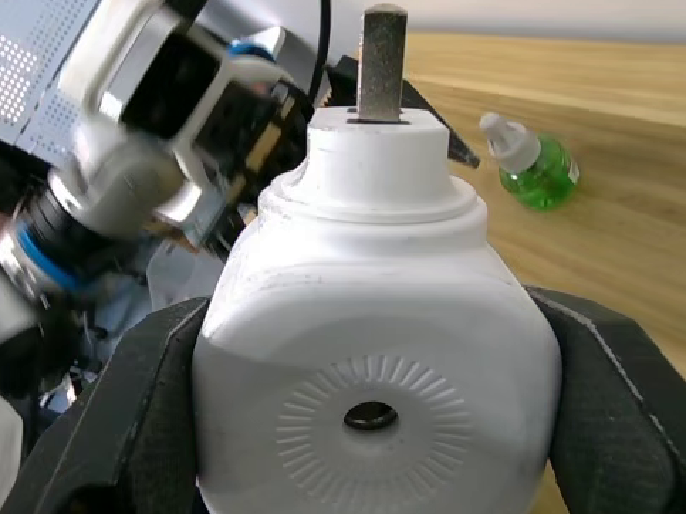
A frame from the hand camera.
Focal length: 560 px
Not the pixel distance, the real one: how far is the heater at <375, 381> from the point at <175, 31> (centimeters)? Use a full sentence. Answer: The distance of the heater at <375, 381> from the point at <175, 31> is about 15.2 cm.
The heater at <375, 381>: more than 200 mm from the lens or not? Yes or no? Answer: no
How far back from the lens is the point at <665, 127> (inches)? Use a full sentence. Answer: Along the camera's viewing axis, the point at <665, 127> is 13.6 in out.
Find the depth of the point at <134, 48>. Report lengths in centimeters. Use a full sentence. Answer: Along the camera's viewing axis, the point at <134, 48> is 17.7 cm out.
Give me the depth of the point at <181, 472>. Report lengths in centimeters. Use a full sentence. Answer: The point at <181, 472> lies at roughly 7.6 cm from the camera.
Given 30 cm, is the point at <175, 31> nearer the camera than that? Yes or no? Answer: yes
